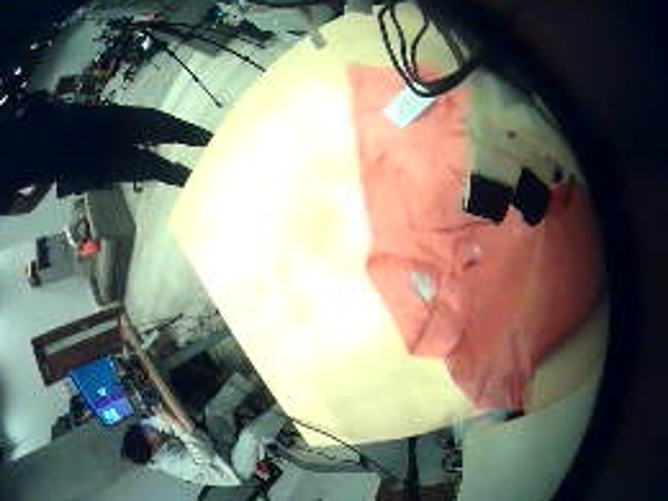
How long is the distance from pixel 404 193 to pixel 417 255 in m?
0.07

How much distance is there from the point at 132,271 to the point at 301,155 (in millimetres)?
3331

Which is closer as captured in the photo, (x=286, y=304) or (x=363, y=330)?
(x=363, y=330)

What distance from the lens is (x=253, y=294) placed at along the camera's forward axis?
14.40 inches

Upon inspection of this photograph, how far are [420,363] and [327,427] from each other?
0.28m

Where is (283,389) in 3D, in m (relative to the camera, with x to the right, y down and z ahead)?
(-0.098, 0.321, 0.361)

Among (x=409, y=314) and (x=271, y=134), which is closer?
(x=409, y=314)

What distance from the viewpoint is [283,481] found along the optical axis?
3.111 feet

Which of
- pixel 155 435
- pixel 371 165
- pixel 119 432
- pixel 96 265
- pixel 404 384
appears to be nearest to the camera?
pixel 371 165

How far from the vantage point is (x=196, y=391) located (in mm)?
1175

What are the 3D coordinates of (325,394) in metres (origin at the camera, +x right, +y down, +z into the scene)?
(0.001, 0.293, 0.334)

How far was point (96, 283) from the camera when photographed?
1737 millimetres

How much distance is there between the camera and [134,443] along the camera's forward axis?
28.6 cm

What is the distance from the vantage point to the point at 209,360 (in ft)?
4.71

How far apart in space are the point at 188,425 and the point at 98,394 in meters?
1.01

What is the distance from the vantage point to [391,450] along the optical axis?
45.8cm

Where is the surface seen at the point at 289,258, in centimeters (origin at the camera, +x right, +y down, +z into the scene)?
(-7.7, 1.2, 33.8)

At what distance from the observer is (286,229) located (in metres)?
0.34

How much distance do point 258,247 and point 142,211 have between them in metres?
2.50

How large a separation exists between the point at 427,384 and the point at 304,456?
1.91 m

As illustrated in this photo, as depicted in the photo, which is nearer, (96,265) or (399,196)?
(399,196)

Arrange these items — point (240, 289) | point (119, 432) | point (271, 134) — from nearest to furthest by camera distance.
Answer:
point (271, 134)
point (240, 289)
point (119, 432)

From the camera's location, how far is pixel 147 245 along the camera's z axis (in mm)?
1630
